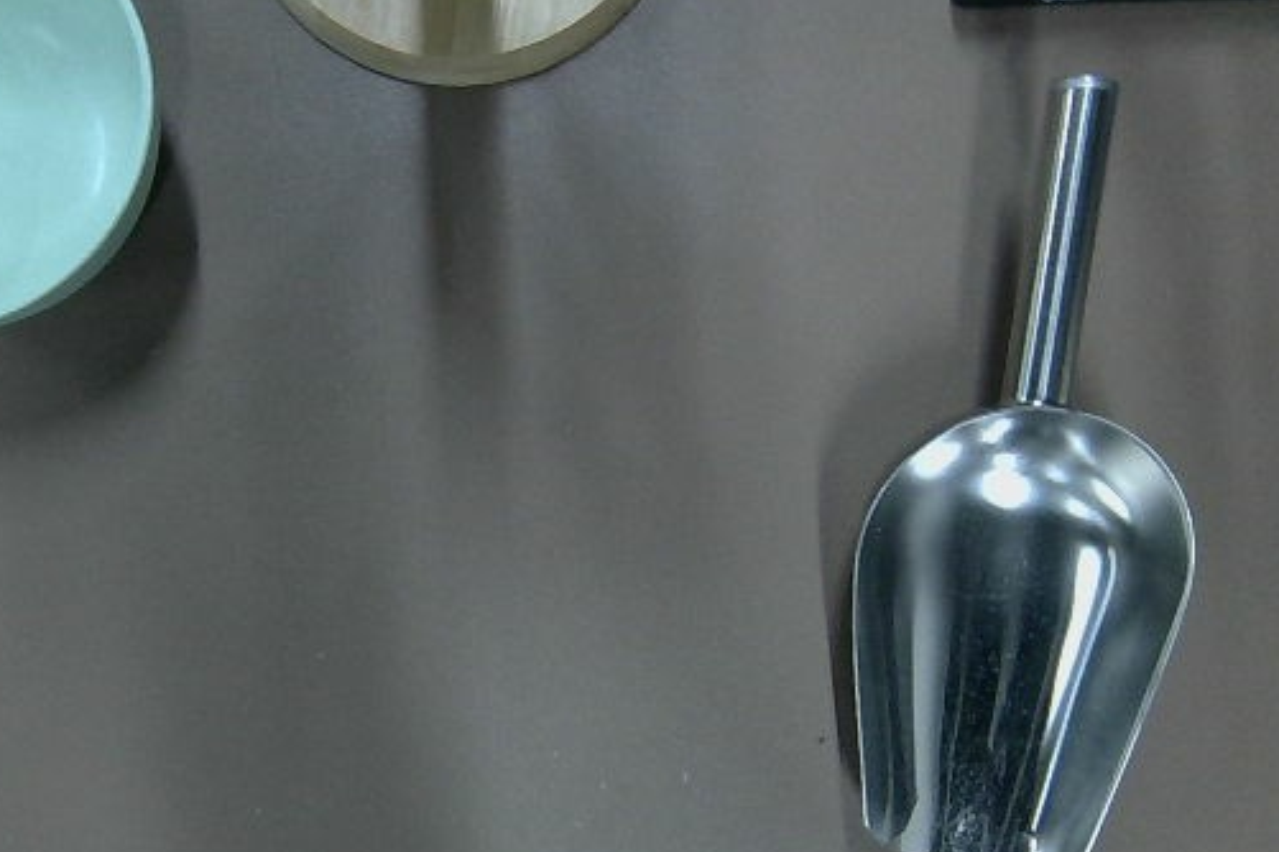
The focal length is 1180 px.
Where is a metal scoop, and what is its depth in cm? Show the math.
Location: (1030, 542)
Edge pixels: (930, 441), (1191, 528)
Size in pixels = √((1191 - 930)² + (528 - 441)²) = 275 px
Real size ≈ 7.7 cm
Distance from the camera = focal length × real size / size in pixels = 1180 × 7.7 / 275 = 33.0 cm
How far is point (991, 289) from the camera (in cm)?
38.3
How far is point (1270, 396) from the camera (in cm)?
37.9
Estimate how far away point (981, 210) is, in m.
0.384
